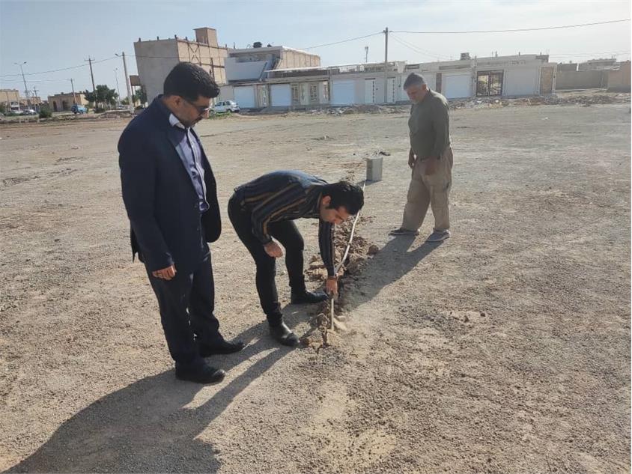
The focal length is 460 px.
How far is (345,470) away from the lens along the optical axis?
8.06 feet

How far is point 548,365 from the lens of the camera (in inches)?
129

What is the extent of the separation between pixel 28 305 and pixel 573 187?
8412 mm

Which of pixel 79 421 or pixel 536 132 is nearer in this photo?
pixel 79 421

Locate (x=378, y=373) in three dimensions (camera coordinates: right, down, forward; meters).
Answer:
(0.44, 0.95, 3.25)

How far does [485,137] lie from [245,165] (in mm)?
9292

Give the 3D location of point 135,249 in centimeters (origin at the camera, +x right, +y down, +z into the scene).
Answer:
(-115, 8, 296)

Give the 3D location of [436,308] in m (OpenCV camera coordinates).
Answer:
(1.08, 0.64, 4.16)

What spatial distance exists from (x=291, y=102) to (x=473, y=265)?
5315 centimetres

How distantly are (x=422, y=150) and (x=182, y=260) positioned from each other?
362 cm

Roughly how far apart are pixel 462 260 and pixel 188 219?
3.43 meters

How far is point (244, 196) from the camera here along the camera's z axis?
335 cm

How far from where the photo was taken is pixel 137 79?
75.7m

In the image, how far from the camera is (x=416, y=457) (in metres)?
2.52

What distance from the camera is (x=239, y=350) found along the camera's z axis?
3.55m

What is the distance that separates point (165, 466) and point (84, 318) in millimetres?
2237

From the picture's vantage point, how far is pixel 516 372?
10.5 feet

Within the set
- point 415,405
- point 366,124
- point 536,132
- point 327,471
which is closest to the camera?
point 327,471

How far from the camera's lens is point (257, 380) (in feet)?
10.5

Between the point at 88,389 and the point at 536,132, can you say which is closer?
the point at 88,389

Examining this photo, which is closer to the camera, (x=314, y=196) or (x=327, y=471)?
(x=327, y=471)

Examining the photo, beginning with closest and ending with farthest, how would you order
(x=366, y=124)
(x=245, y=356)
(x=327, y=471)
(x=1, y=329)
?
(x=327, y=471)
(x=245, y=356)
(x=1, y=329)
(x=366, y=124)

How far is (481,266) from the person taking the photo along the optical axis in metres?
5.02
